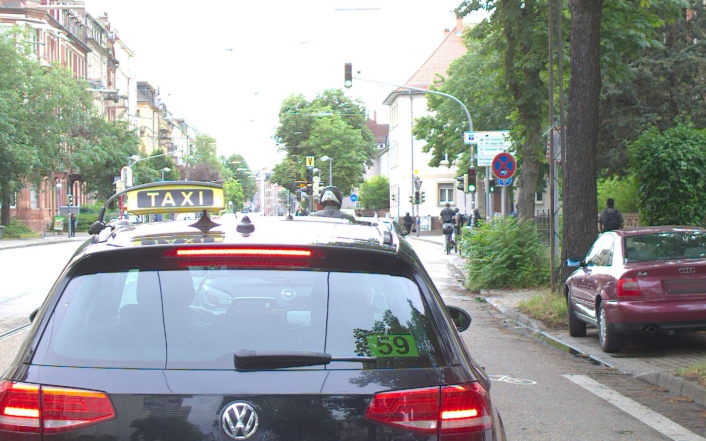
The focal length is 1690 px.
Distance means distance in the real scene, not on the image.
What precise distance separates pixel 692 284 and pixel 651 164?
19.1 meters

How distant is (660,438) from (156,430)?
25.3 ft

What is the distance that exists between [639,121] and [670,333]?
20314 millimetres

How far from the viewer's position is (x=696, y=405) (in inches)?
563

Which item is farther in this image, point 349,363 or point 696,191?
point 696,191

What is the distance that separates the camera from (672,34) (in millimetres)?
40574

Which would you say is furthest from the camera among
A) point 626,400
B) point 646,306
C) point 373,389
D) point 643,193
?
point 643,193

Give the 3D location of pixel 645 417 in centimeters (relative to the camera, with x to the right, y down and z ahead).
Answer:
(231, 155, 1341)

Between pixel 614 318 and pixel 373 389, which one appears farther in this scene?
pixel 614 318

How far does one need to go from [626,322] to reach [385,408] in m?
14.5

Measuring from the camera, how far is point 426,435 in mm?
5079

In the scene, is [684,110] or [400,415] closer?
[400,415]

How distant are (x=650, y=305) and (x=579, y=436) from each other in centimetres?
697

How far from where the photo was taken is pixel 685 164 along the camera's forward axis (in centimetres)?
3650

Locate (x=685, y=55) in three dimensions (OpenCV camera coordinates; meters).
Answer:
(7.90, -3.88, 40.41)

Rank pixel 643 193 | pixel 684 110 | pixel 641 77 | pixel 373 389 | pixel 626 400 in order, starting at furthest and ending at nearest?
pixel 643 193, pixel 684 110, pixel 641 77, pixel 626 400, pixel 373 389

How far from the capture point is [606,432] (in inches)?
485

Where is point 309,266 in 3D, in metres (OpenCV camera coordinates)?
(-0.14, 0.15, 5.37)

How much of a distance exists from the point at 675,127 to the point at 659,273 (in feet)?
74.6

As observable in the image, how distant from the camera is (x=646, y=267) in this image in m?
18.9

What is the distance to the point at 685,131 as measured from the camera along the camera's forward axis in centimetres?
3710

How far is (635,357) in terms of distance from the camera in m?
19.1

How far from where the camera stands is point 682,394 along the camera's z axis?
602 inches
